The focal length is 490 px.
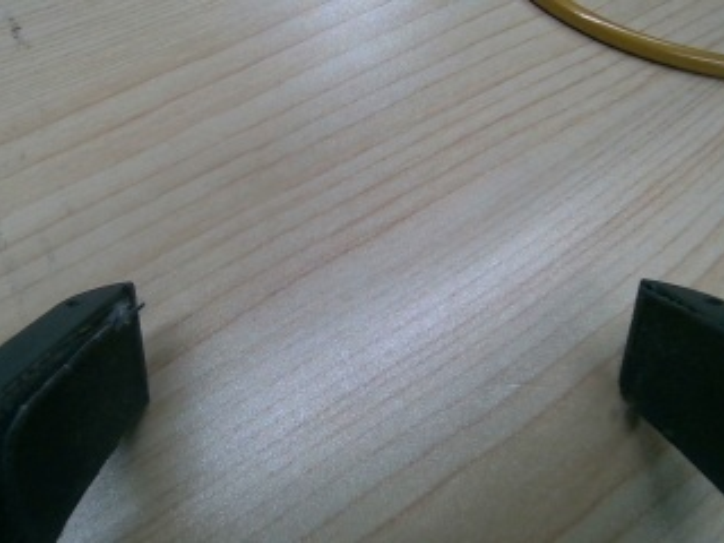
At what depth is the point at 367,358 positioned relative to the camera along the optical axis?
0.114 metres

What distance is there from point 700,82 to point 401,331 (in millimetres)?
124

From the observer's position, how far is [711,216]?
0.134m

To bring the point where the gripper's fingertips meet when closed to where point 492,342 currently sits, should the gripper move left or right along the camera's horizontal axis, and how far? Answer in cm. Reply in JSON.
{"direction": "right", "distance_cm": 2.8}

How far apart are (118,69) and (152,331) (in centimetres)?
8.6

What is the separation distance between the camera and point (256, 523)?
98mm

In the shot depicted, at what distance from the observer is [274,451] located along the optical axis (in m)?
0.104

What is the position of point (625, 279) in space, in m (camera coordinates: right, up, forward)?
(0.066, -0.002, 0.127)

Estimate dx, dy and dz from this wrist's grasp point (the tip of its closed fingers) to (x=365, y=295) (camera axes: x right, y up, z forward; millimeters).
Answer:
(-2, 2, 6)

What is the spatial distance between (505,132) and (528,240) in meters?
0.035

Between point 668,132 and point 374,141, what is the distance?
85 millimetres

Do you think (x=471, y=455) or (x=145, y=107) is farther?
(x=145, y=107)

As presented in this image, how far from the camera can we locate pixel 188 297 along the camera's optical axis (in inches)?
4.62

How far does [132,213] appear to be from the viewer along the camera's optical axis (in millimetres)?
123

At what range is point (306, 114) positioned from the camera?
0.465ft

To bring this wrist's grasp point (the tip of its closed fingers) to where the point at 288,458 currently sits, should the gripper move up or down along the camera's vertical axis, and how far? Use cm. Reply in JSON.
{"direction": "down", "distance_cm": 3.2}

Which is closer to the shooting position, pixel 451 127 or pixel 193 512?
pixel 193 512

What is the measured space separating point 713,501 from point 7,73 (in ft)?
0.691

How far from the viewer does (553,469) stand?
0.106 metres

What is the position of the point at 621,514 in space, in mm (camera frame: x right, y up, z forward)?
(52, -49, 102)

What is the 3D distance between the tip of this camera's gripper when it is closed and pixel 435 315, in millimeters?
16

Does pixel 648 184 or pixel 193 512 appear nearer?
pixel 193 512

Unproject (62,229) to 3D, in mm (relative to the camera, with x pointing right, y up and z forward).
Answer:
(-77, 11, 120)

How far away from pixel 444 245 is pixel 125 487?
0.299ft

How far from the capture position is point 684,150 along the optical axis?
0.471ft
